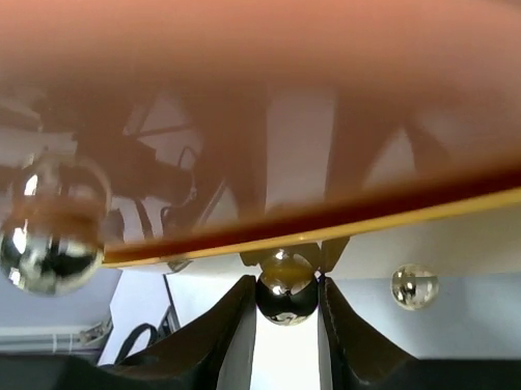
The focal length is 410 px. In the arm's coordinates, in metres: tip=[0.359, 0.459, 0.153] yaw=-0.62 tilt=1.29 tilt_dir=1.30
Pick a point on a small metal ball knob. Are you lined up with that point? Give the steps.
Small metal ball knob: pixel (415, 286)
Where the gripper would land, going straight down: (400, 299)
Error right in the picture ≈ 0.010 m
Error up in the picture ≈ 0.006 m
Picture right, in the arm's axes = (cos(yaw), sin(yaw)) = (cos(-0.62), sin(-0.62)) = (0.814, -0.581)
Picture up, in the arm's axes = (-sin(yaw), cos(yaw)) = (0.581, 0.814)
Move = error right × picture right + error up × picture up = 0.010 × (0.814, -0.581) + 0.006 × (0.581, 0.814) = (0.012, -0.001) m
Target = tip + move = (0.359, 0.459) + (0.012, -0.001) = (0.371, 0.458) m
Distance to move = √(0.012² + (-0.001)²) = 0.012 m
Lined up (within 0.02 m)? 0.012 < 0.02, so yes
